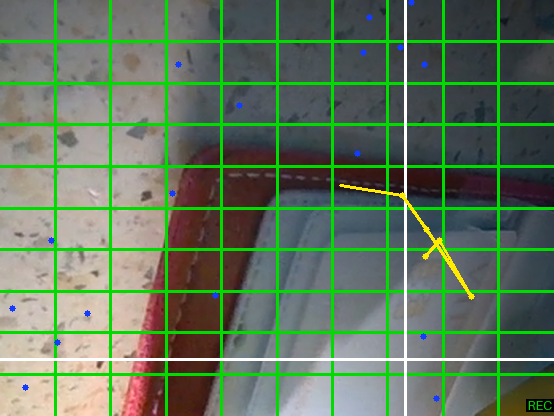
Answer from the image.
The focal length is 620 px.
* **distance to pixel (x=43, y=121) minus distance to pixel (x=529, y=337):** -96 mm
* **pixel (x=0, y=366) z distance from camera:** 72 mm
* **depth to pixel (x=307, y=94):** 87 mm
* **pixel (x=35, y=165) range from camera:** 66 mm
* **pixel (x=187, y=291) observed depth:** 83 mm
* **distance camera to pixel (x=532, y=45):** 116 mm
